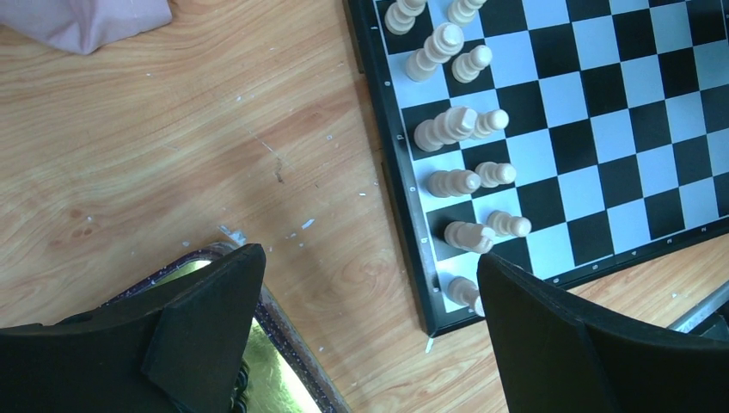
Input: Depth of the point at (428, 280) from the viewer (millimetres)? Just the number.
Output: 225
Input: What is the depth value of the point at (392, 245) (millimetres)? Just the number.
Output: 238
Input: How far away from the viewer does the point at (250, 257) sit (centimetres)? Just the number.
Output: 13.1
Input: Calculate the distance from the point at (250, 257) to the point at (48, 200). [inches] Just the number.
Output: 5.8
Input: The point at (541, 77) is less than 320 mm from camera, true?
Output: Yep
